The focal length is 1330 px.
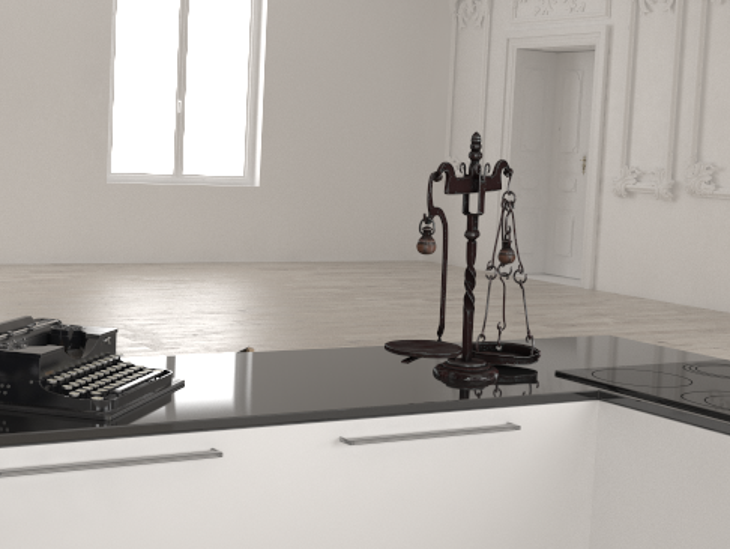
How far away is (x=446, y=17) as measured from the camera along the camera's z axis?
50.0 feet

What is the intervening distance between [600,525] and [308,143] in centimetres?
1229

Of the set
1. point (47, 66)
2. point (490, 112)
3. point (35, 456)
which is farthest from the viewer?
point (490, 112)

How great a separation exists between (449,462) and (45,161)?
36.8ft

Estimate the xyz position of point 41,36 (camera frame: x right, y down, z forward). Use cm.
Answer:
(-318, -234, 1287)

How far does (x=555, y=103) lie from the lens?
14.6m

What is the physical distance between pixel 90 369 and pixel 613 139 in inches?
444

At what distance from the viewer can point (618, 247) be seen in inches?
514

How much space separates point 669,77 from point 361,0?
3931mm

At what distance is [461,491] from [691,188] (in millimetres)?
10176

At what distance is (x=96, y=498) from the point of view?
2.03 meters

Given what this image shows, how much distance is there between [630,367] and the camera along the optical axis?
2839mm

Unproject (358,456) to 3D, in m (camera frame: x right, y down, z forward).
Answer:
(-0.01, 0.31, 2.30)

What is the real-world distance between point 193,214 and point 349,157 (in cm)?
204

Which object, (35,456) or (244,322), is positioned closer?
(35,456)

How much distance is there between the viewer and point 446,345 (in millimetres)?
2535

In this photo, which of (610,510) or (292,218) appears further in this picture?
(292,218)

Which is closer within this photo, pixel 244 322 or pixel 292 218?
pixel 244 322

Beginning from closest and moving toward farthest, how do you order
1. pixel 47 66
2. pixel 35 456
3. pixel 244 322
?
pixel 35 456, pixel 244 322, pixel 47 66

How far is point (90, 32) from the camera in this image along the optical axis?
43.1ft

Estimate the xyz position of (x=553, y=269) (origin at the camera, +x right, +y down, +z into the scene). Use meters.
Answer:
(2.05, -0.05, 14.67)

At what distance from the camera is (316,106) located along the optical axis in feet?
48.2

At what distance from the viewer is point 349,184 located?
1503 cm
